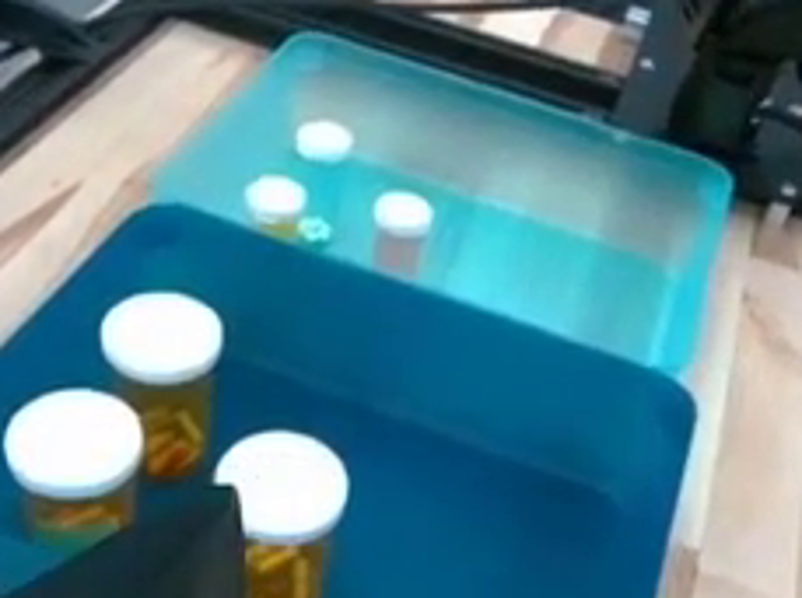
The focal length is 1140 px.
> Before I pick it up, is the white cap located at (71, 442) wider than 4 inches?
No
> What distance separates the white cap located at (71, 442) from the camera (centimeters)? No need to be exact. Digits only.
39
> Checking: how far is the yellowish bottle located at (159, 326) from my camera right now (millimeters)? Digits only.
441
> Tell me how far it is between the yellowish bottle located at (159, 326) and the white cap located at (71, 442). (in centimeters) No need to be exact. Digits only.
7
